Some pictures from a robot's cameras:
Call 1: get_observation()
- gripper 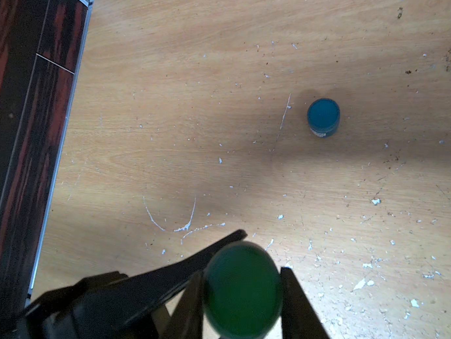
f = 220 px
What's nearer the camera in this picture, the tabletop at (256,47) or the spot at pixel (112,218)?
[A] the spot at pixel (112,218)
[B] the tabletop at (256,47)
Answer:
B
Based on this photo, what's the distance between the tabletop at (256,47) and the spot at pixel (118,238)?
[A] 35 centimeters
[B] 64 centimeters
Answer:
A
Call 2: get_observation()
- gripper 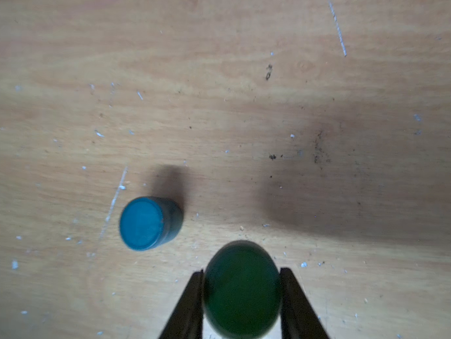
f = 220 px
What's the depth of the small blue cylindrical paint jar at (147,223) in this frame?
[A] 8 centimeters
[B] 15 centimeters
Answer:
B
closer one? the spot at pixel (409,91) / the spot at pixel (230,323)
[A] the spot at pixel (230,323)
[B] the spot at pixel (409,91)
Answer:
A
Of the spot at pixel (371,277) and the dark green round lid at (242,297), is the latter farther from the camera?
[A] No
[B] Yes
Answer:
A
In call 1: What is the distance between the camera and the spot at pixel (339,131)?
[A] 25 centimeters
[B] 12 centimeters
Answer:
A
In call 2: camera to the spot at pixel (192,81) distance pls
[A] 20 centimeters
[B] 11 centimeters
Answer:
A
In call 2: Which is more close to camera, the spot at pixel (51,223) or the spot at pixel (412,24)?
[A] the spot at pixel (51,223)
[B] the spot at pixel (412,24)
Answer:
B
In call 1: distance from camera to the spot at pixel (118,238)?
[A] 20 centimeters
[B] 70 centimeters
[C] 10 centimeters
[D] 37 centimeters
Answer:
D
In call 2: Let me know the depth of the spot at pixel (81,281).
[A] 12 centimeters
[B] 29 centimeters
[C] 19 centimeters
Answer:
C
